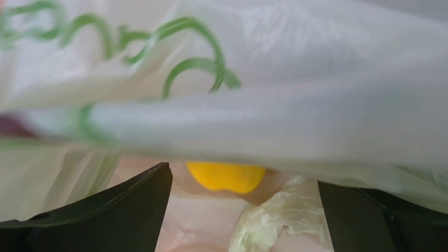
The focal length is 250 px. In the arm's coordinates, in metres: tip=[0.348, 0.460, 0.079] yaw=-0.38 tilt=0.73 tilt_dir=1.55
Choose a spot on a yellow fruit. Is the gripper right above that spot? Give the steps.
Yellow fruit: at (224, 176)
Spot straight below the gripper: (257, 156)
Gap right in the picture ≈ -0.028 m
Gap up in the picture ≈ -0.019 m
Picture right, in the arm's axes = (cos(yaw), sin(yaw)) = (cos(-0.38), sin(-0.38)) = (0.929, -0.371)
Picture up, in the arm's axes = (-sin(yaw), cos(yaw)) = (0.371, 0.929)
Move = gap right * picture right + gap up * picture up = -0.028 * (0.929, -0.371) + (-0.019) * (0.371, 0.929) = (-0.033, -0.007) m
New position = tip + move = (0.348, 0.460) + (-0.033, -0.007) = (0.315, 0.453) m
Length of the move = sqrt((-0.033)^2 + (-0.007)^2) = 0.034 m
Lined up (within 0.02 m)? 0.034 >= 0.02, so no
